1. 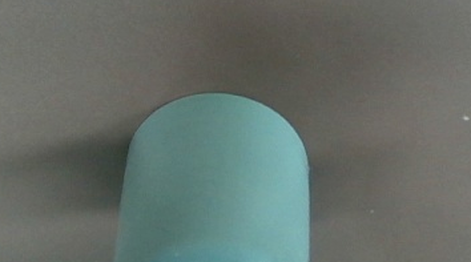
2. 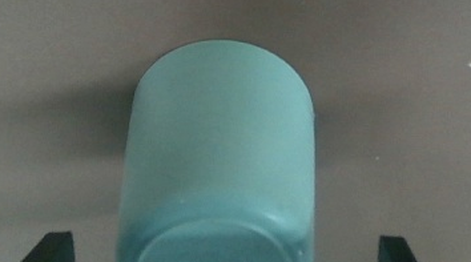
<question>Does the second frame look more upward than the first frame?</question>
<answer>no</answer>
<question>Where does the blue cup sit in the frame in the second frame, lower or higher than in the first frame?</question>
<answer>higher</answer>
